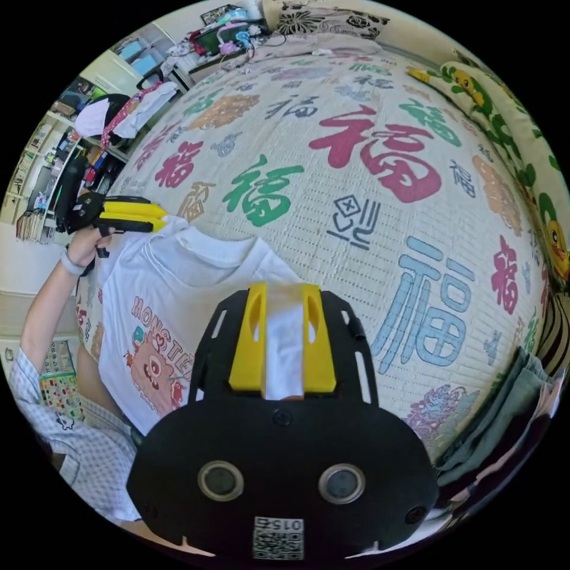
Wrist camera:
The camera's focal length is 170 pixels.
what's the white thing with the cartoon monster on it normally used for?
wearing on the upper body

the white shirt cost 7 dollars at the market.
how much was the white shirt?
the white shirt cost 7 dollars.

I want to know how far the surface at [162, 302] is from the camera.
about 0.201 meters

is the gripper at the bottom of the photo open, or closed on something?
closed on some white fabric

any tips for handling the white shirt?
hold it gently and don't stretch it

